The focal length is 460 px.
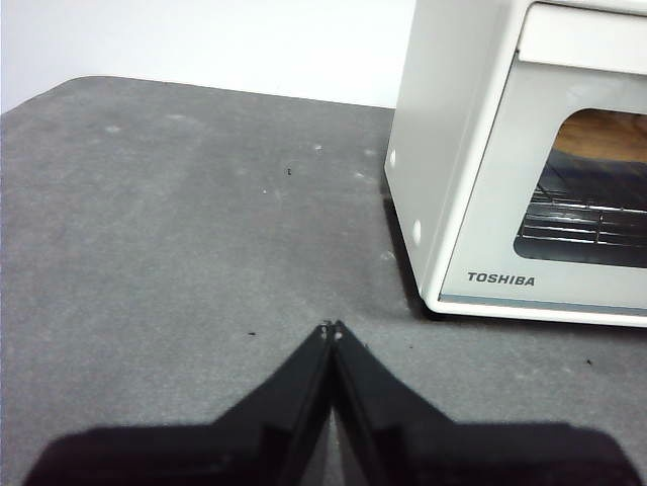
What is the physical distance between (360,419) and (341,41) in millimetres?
673

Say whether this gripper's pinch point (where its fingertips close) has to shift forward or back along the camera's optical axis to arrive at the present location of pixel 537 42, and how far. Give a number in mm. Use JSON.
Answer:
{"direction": "forward", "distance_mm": 72}

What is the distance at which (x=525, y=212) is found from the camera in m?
0.246

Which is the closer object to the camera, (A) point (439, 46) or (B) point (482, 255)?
(B) point (482, 255)

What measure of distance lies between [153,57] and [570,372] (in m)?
0.673

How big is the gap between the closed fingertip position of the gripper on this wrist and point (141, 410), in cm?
15.7

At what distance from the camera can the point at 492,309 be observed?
0.284 meters

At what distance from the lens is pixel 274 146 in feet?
1.766

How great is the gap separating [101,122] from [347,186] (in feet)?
1.010

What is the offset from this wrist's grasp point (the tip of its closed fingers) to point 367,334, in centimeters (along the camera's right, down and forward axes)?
(2.2, 2.9, 17.1)

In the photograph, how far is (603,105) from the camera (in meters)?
0.213

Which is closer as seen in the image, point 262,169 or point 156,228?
point 156,228

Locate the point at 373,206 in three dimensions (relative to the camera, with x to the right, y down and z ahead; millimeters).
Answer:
(41, -36, 442)

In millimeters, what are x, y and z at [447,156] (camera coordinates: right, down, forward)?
(65, -49, 257)

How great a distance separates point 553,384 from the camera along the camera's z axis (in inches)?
10.92

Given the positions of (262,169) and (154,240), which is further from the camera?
(262,169)

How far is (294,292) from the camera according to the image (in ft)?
1.056

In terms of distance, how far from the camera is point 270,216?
0.405 metres

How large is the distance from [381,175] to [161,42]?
0.410 metres

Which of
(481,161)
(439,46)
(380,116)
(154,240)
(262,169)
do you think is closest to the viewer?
(481,161)

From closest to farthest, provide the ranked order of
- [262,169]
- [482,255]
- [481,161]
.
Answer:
[481,161], [482,255], [262,169]

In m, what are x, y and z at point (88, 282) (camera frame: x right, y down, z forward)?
(-0.162, 0.026, 0.308)

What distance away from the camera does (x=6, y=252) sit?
0.326 meters

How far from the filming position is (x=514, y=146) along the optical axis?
0.224m

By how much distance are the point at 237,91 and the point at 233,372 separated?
1.783 feet

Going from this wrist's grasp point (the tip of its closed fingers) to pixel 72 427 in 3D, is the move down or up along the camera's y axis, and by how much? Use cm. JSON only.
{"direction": "down", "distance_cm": 5.9}

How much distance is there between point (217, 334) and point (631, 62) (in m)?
0.254
